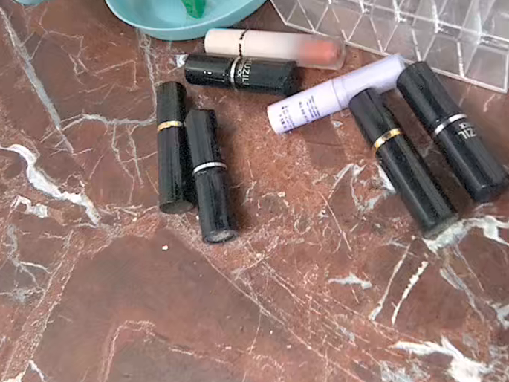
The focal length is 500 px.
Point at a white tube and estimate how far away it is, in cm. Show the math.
Pixel: (322, 99)
Edge pixels: (270, 121), (405, 66)
Apparent span = sqrt((405 - 270)**2 + (121 - 66)**2) = 146 px
Actual span ~ 8.1 cm
Depth = focal length * actual span / apparent span = 500 * 8.1 / 146 = 27.7 cm
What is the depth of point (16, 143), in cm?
38.1
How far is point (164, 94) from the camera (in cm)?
32.3
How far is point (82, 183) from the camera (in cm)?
34.2
